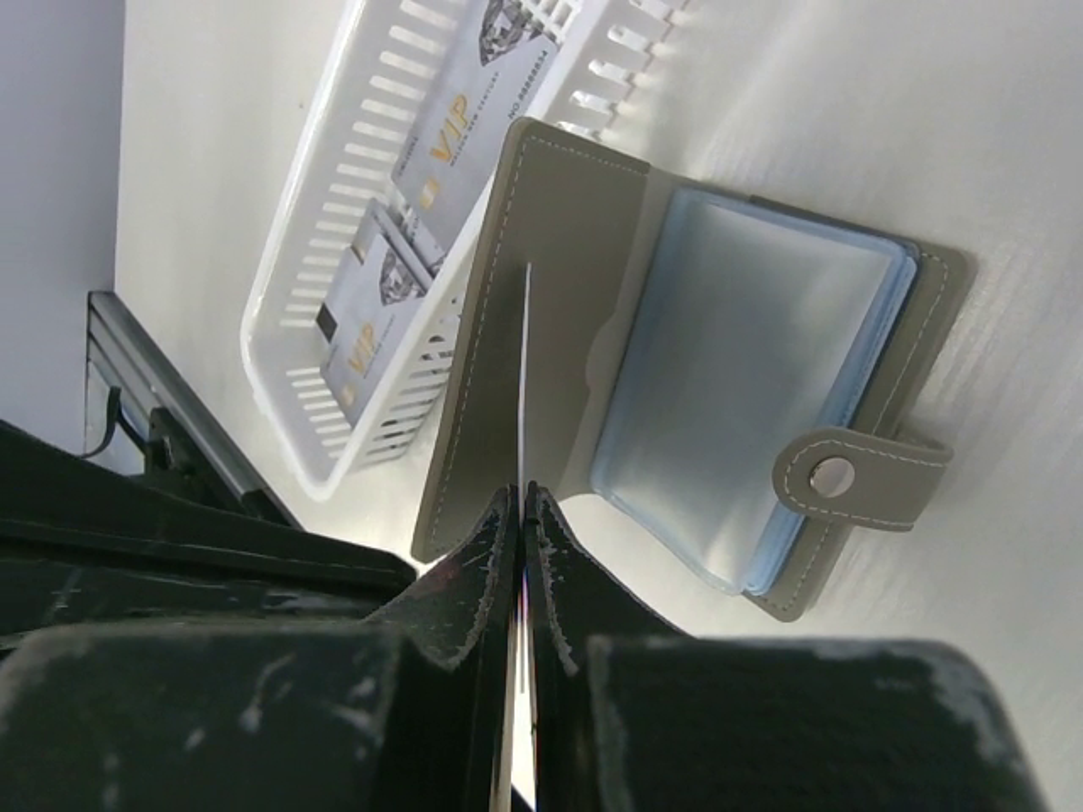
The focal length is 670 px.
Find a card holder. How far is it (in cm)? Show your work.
Position in the image: (581, 212)
Opposite edges: (459, 336), (899, 430)
Size in the image = √((899 - 459)² + (430 - 336)²) = 450 px
Real size ≈ 10.9 cm
Distance = focal length · real size / size in the image = 670 · 10.9 / 450 = 16.2 cm
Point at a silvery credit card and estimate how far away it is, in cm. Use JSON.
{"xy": [498, 60], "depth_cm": 23.5}
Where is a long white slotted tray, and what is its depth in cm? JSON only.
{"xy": [390, 46], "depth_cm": 24.4}
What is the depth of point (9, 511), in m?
0.097
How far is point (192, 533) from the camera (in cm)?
10.8
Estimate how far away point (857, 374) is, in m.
0.159
